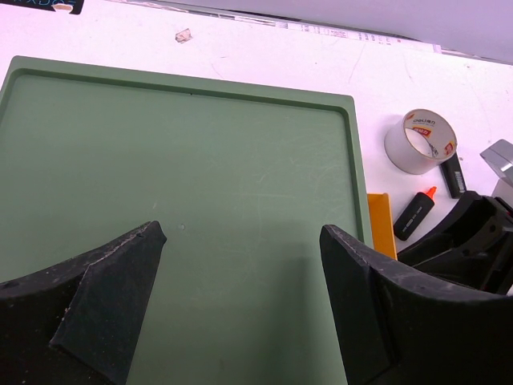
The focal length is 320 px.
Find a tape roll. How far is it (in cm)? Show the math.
Pixel: (421, 142)
Endpoints: (394, 164), (445, 121)
Size in pixels = √((445 - 394)² + (164 - 121)²) = 67 px
Real size ≈ 9.7 cm
Depth = focal length · real size / size in pixels = 320 · 9.7 / 67 = 46.3 cm
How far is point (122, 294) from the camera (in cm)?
10.9
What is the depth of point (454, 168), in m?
0.461
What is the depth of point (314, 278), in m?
0.158
